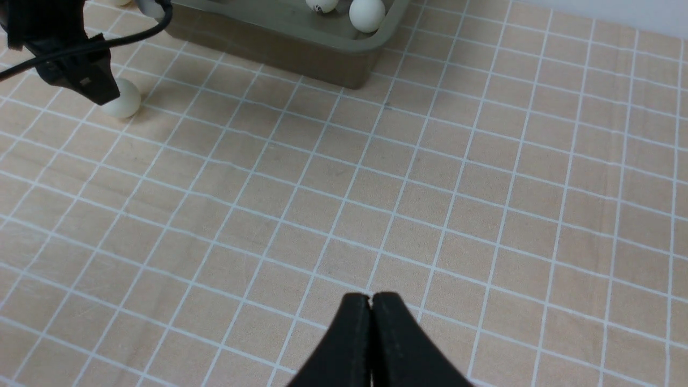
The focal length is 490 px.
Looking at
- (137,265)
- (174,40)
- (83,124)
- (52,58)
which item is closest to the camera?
(52,58)

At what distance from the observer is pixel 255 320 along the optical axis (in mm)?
400

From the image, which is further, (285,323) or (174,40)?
(174,40)

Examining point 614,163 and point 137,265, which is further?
point 614,163

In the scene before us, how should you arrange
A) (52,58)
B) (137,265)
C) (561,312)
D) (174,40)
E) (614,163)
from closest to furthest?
(52,58), (561,312), (137,265), (614,163), (174,40)

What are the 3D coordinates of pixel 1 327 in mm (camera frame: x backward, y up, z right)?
(-401, -103, -290)

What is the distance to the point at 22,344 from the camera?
39.4 centimetres

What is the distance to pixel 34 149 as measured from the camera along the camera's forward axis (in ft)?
1.595

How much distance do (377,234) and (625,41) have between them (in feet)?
1.194

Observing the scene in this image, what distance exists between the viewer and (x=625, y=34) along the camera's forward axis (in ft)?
1.799

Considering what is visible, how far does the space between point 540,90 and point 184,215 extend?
0.380 meters

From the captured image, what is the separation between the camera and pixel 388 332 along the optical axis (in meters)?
0.094

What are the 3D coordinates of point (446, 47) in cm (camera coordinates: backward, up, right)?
(-54.4, 17.2, 10.3)

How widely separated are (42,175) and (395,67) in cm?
37.0

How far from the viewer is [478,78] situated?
0.522m

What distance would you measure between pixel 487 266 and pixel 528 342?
6.8 centimetres

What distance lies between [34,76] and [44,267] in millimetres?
235

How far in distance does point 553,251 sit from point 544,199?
0.052 m

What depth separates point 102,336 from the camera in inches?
15.60

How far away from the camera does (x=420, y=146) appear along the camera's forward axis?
1.578 ft

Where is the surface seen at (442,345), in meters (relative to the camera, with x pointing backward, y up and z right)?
(-0.388, -0.114, 0.070)

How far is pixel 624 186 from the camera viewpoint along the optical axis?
45.5 cm
